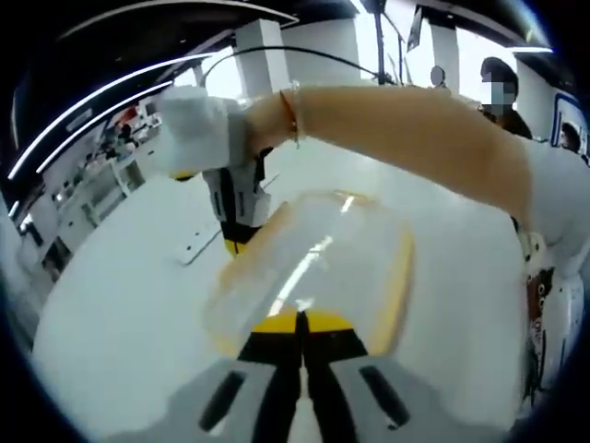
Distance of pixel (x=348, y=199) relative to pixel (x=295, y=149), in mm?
298
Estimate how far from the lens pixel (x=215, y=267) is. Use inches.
10.6
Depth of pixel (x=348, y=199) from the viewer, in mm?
345
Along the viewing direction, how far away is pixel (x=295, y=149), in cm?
56.2
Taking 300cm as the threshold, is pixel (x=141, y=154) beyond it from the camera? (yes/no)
no
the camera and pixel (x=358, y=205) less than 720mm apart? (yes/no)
yes
